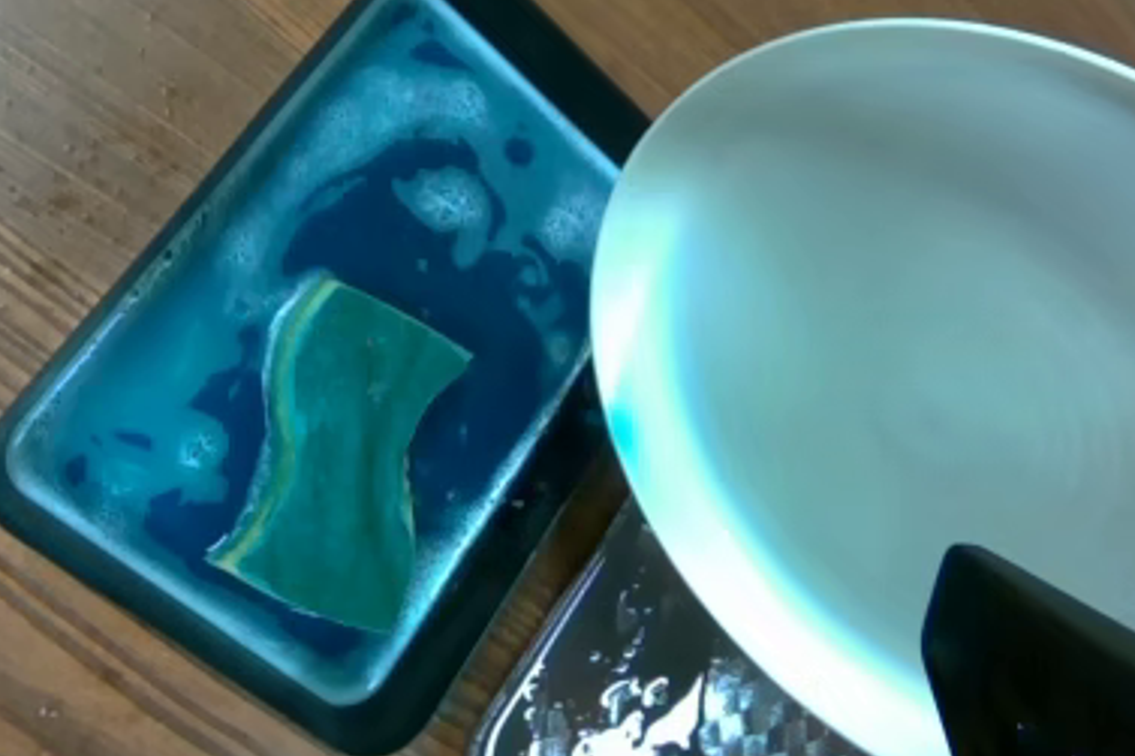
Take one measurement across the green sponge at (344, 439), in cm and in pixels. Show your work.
Physical size ≈ 12.1 cm
Endpoints: (299, 608), (382, 303)
Size in pixels = √((382 − 299)² + (608 − 303)²) = 316 px
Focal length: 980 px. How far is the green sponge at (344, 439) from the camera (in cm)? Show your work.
Distance = focal length × physical size / size in pixels = 980 × 12.1 / 316 = 37.5 cm
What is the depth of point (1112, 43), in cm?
59.9
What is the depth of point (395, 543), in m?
0.39
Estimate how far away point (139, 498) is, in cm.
35.2
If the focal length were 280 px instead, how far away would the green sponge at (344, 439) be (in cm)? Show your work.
Distance = focal length × physical size / size in pixels = 280 × 12.1 / 316 = 10.7 cm
